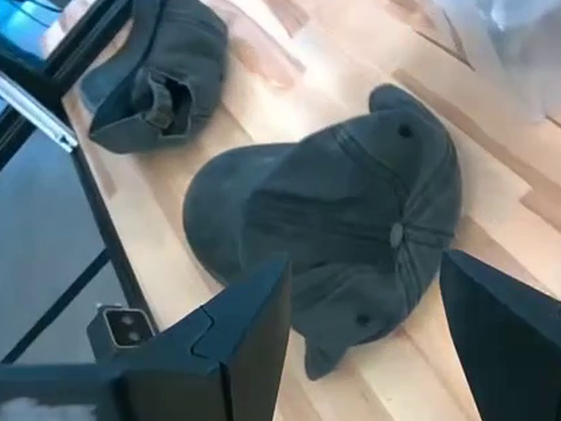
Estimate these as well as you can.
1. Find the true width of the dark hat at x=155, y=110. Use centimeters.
Looks like 8.6 cm.
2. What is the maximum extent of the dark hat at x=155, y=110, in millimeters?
I'd say 180 mm.
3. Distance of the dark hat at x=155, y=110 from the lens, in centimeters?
It's about 41.5 cm away.
